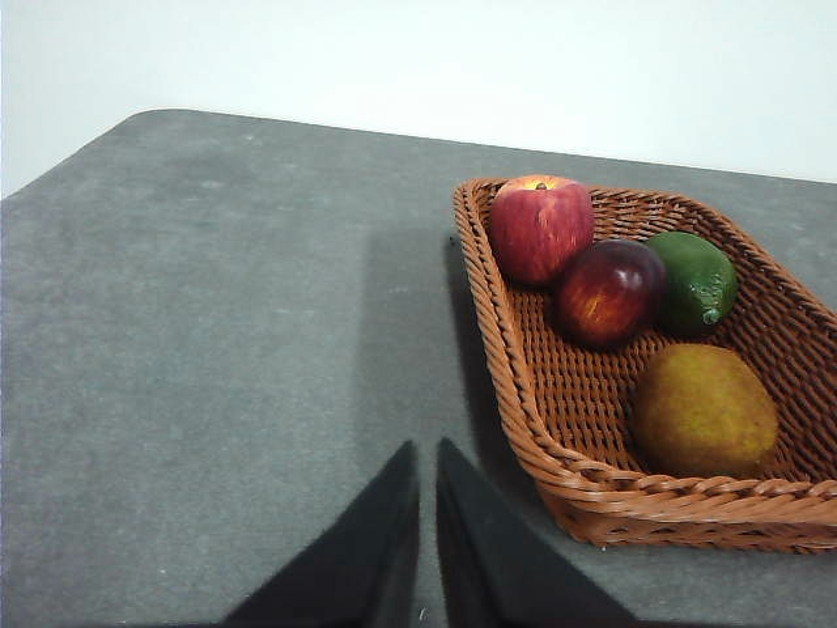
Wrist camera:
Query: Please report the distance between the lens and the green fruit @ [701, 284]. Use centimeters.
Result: 35.2 centimeters or so.
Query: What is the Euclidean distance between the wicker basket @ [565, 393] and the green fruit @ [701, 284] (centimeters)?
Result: Close to 11.1 centimeters.
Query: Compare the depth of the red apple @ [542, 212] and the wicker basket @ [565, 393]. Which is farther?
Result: The red apple.
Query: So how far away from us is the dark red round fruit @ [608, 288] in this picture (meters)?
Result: 0.326 meters from the camera.
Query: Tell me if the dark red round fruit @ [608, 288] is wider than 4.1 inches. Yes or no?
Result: No
